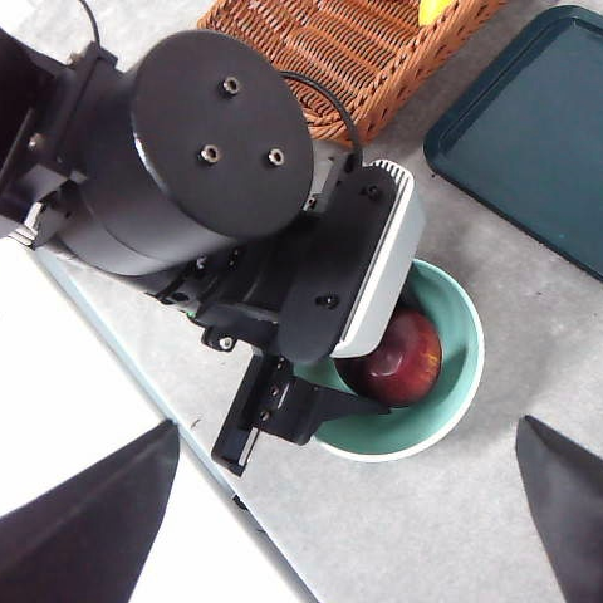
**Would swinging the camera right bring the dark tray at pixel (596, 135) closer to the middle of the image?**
yes

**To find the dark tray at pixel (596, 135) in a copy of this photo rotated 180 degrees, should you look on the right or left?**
left

